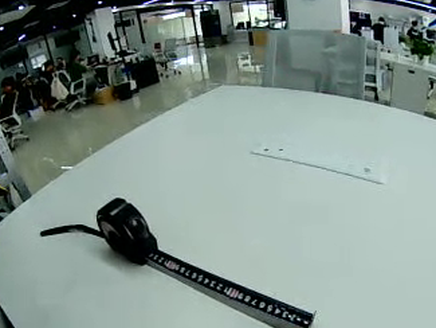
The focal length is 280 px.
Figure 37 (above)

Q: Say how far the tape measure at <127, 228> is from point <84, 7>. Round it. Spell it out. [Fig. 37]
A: Seven hundred eight centimetres.
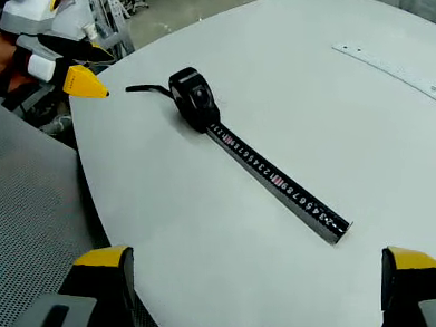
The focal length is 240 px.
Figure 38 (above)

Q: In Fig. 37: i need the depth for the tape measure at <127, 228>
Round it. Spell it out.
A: Thirty-six centimetres.
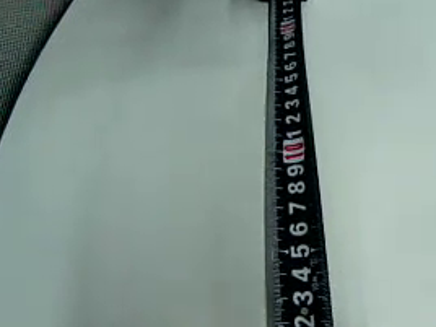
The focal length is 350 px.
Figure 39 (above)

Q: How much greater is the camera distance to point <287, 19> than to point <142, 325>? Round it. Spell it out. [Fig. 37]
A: Four hundred eighty-two centimetres.
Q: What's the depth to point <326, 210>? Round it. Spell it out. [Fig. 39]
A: Sixteen centimetres.
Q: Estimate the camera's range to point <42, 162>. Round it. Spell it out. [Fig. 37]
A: Three hundred centimetres.
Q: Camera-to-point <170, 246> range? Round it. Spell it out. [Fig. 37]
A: Forty-one centimetres.
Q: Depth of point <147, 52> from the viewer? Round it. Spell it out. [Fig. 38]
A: Fifty-nine centimetres.
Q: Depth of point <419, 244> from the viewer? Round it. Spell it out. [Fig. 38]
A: Nineteen centimetres.
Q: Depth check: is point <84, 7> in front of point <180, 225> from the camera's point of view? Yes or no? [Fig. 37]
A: No.
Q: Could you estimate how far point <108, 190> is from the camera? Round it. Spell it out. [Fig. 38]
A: Thirty-three centimetres.
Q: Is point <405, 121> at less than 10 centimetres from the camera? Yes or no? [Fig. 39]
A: No.
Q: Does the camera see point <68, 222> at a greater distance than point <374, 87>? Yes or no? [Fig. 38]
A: No.
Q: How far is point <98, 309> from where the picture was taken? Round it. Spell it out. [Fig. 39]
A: Sixteen centimetres.
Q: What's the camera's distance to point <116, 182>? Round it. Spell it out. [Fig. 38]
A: Thirty-four centimetres.
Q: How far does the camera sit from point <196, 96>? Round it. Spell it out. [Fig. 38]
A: Thirty-two centimetres.
